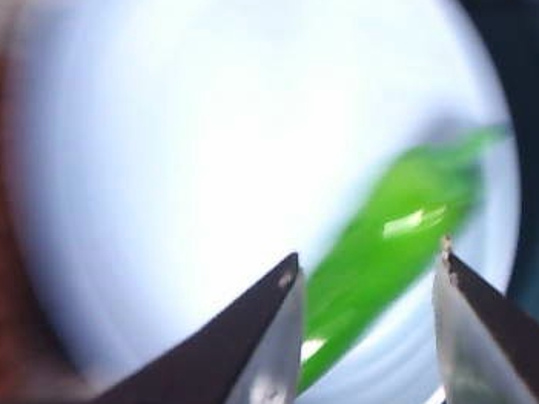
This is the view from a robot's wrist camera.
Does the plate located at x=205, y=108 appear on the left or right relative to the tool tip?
Left.

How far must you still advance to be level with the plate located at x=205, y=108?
Around 15.2 cm.

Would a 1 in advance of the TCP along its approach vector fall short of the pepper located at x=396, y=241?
Yes.

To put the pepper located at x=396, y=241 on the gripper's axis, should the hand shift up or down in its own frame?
Down.

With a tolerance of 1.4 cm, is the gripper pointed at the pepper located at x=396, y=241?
No.

